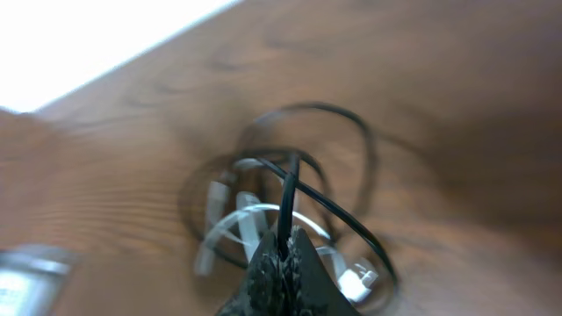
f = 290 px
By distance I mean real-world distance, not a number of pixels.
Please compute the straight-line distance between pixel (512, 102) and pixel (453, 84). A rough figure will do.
About 0.04 m.

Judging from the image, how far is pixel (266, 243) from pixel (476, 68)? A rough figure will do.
About 0.21 m.

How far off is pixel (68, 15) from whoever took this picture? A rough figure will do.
About 0.44 m.

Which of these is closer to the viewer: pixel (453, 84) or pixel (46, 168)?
Pixel (453, 84).

